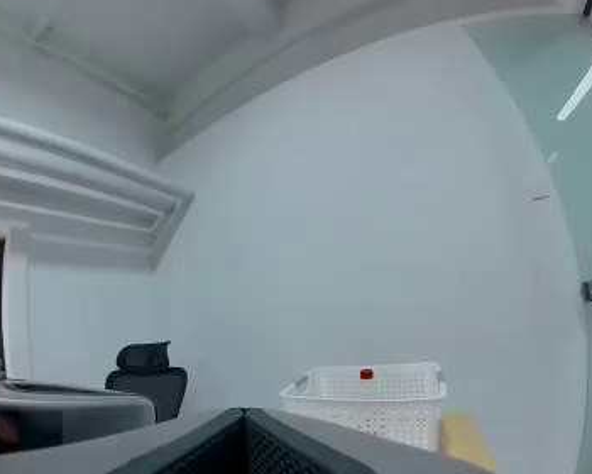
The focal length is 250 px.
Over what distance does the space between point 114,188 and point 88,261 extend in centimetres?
52.3

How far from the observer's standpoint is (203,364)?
1476 millimetres

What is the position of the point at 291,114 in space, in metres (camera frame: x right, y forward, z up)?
(-0.009, 1.580, 0.769)

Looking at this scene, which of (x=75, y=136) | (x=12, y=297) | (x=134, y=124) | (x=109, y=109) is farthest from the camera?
(x=134, y=124)

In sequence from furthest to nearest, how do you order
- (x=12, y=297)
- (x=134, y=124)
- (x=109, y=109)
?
(x=134, y=124) → (x=109, y=109) → (x=12, y=297)

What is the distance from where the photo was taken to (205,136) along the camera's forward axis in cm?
185.9

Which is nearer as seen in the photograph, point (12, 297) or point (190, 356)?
point (12, 297)

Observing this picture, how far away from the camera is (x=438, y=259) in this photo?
1.123m

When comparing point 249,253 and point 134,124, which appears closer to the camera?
point 249,253

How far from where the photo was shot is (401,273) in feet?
3.840

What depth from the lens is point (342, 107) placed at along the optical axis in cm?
145.5

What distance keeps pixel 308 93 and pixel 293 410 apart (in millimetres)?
1666

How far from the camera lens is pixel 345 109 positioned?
1443 millimetres

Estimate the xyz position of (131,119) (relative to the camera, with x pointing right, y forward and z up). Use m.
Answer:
(-1.417, 1.953, 1.117)

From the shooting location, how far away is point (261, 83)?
1880 millimetres

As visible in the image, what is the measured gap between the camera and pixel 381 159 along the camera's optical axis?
51.71 inches

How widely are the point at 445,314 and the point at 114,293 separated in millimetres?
1978

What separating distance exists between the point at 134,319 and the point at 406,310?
1.757 metres

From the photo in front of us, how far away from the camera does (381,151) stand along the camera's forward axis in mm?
1322

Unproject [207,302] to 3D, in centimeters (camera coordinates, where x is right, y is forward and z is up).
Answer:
(-57.3, 155.8, -41.9)

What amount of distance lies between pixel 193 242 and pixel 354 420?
153.4 cm

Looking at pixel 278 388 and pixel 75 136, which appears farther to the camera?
pixel 75 136

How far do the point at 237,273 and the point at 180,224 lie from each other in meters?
0.665
